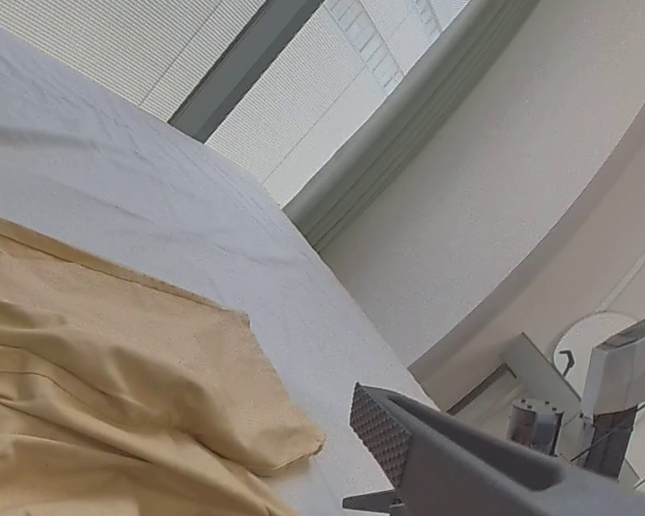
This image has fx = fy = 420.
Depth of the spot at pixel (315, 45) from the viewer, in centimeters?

153.4 cm.

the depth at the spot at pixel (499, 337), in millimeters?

That's 2484 mm.

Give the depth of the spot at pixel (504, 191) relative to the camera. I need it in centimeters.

I'd estimate 209.0 cm.

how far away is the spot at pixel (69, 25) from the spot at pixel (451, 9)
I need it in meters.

Somewhere around 1.763 m.

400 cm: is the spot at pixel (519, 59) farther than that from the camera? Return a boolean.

false

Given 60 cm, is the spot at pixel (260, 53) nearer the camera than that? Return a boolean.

false

